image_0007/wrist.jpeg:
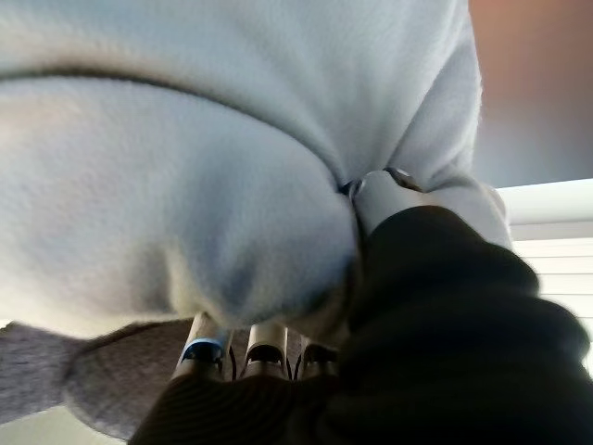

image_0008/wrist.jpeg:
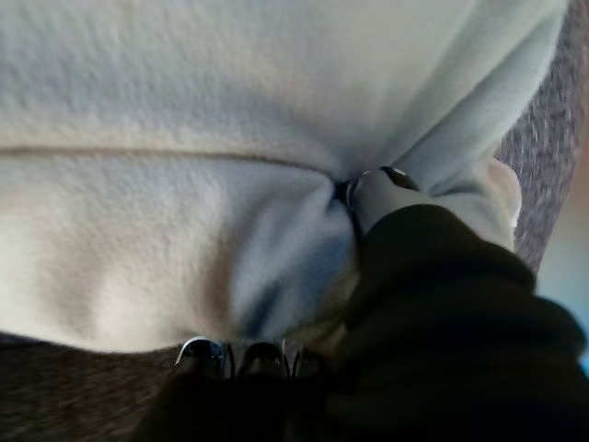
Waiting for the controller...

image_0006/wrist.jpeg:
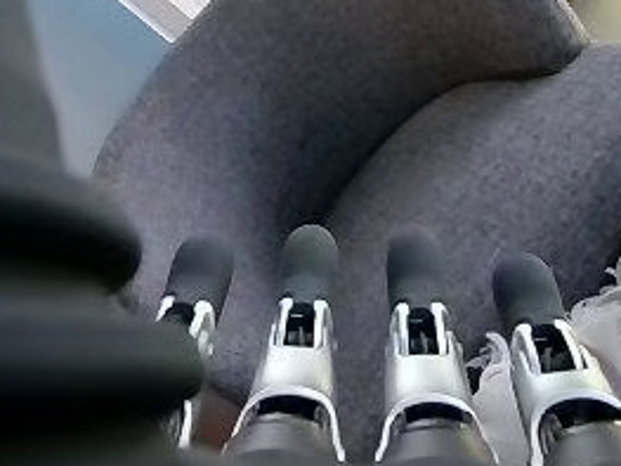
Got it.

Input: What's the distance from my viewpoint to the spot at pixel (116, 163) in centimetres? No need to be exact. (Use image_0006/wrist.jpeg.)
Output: 116
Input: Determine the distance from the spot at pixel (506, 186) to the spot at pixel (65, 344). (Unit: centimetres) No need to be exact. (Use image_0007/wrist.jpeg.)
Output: 84
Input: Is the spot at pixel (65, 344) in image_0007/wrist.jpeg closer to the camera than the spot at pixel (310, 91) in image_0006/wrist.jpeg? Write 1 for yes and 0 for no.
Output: 1
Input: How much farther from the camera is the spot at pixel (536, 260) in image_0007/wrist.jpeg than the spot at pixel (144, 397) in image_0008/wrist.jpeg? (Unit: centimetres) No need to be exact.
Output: 72
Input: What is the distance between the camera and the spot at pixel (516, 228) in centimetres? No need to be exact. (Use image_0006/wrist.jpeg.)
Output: 77
